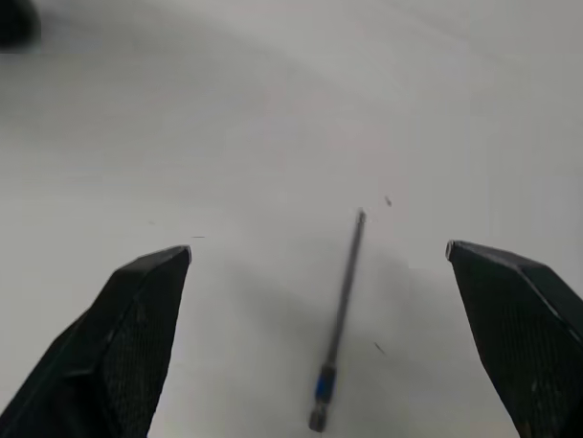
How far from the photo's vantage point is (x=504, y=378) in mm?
76

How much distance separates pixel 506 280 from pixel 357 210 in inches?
4.50

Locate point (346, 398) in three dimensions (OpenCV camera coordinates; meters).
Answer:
(0.023, 0.074, 0.155)

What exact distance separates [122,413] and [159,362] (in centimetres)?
1.7

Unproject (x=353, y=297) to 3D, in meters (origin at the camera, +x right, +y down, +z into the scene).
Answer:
(0.029, 0.036, 0.173)

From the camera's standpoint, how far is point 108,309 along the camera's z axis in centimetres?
6.4

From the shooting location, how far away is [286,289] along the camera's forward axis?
0.167 m

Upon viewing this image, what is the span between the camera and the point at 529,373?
68 millimetres

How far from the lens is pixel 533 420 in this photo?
67 mm

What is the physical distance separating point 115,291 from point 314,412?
11.3 cm

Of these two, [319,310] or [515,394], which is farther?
[319,310]

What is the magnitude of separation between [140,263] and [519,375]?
0.079 m

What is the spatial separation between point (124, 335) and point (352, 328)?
0.123m

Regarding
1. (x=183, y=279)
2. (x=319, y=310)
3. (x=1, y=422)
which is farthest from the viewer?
(x=319, y=310)

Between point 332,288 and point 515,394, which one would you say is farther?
point 332,288

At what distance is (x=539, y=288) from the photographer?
0.223 feet

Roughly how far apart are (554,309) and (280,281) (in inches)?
4.55

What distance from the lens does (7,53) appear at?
0.196m

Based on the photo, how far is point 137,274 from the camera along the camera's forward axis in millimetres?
73

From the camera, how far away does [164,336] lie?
0.265 ft

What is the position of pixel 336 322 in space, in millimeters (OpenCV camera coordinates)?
(20, 46, 168)

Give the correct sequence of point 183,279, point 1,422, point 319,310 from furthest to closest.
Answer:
point 319,310 → point 183,279 → point 1,422
